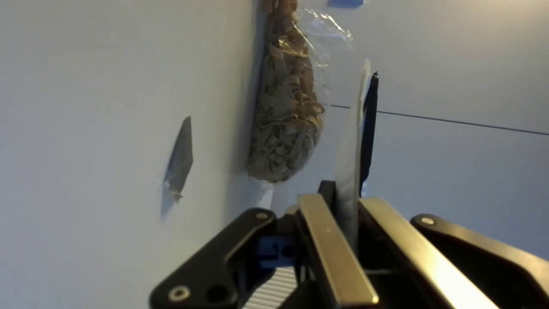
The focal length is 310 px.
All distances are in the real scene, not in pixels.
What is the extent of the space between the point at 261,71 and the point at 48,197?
0.35m

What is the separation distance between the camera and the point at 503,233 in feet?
3.69

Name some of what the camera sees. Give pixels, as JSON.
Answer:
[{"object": "dark utensil", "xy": [369, 128]}]

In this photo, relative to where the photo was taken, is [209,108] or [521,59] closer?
[209,108]

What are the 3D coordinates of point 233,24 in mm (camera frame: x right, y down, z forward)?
(-45, -138, 330)

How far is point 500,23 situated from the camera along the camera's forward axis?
1.05m

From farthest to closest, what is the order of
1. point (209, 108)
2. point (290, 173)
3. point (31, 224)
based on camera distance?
1. point (290, 173)
2. point (209, 108)
3. point (31, 224)

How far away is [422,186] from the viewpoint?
1.16 metres

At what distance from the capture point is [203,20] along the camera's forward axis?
0.881ft

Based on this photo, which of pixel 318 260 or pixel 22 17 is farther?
pixel 22 17

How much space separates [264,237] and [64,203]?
0.11 meters

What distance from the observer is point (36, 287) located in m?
0.15

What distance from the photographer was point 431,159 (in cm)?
114.3

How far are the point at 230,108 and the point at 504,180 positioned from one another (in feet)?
3.74

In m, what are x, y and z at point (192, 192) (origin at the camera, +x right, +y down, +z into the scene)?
(-0.081, 0.036, 0.306)

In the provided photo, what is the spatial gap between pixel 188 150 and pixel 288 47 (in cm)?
23.0

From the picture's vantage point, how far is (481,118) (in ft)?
3.60

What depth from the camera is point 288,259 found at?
0.389ft
